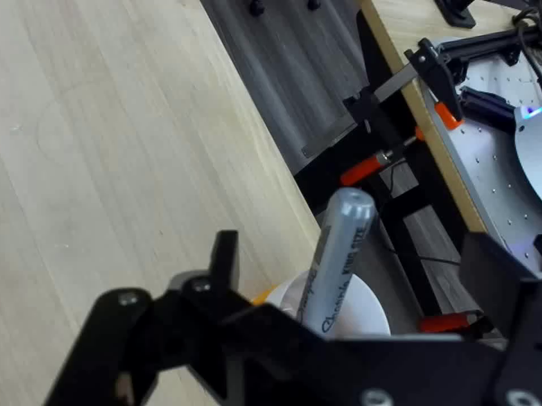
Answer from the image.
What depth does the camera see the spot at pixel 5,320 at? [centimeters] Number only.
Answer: 21.2
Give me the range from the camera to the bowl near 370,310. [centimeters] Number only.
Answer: 23.0
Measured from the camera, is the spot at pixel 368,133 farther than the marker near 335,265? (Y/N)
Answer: Y
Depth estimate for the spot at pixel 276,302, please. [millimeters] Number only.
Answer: 205
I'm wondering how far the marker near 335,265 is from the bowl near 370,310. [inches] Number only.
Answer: 2.2
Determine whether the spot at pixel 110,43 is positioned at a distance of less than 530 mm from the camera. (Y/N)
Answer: Y
